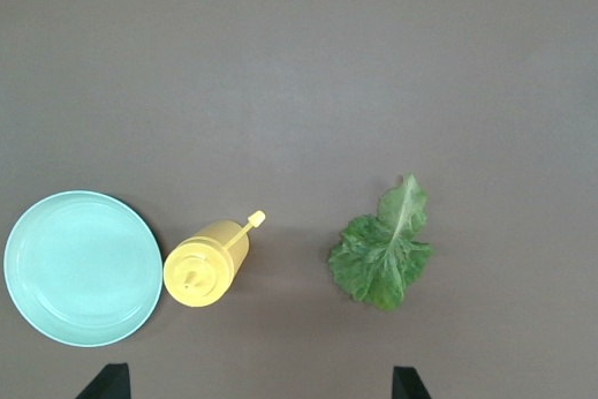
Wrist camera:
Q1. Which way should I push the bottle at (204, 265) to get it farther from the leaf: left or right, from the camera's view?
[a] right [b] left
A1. b

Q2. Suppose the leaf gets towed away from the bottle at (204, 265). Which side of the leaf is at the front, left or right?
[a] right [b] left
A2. a

